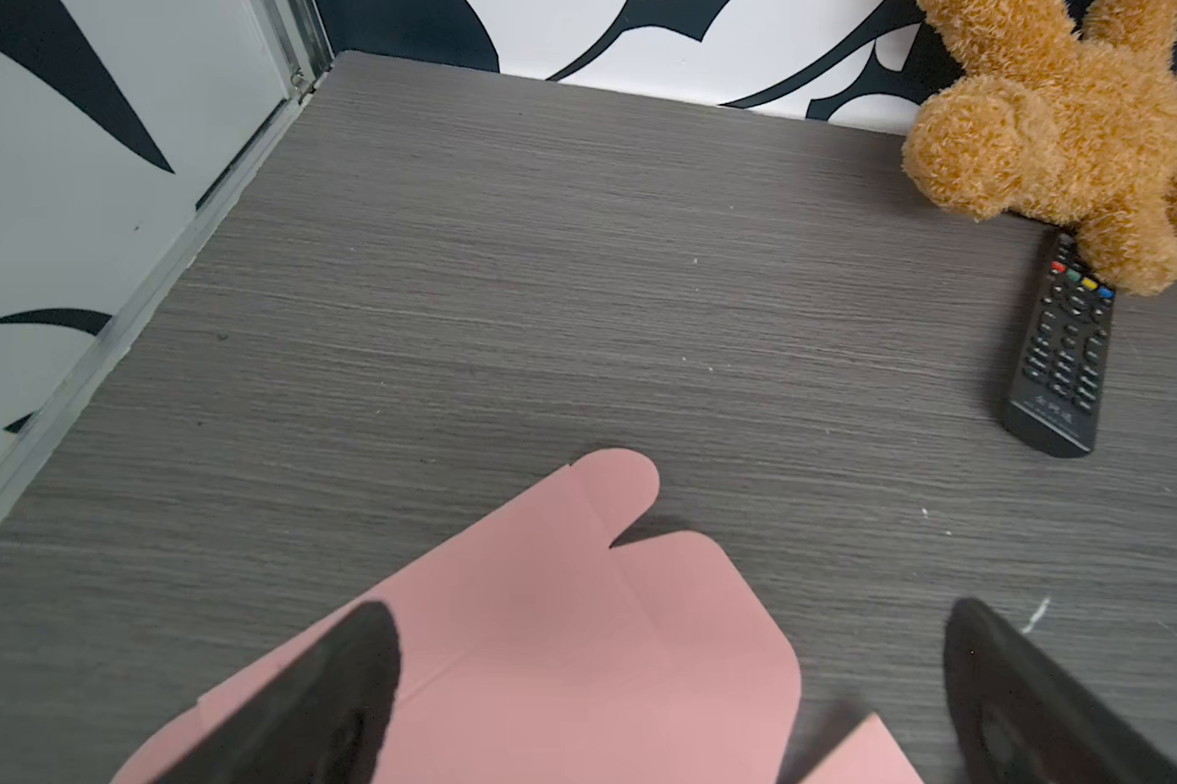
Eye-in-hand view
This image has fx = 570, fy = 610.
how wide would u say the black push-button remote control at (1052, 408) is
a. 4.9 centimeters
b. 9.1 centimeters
a
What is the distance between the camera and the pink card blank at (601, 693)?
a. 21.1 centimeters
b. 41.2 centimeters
a
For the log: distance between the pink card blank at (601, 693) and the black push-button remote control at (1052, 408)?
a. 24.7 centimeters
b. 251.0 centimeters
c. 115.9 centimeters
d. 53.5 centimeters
a
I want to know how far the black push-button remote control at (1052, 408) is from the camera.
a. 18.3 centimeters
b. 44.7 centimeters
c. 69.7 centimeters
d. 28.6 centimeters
d
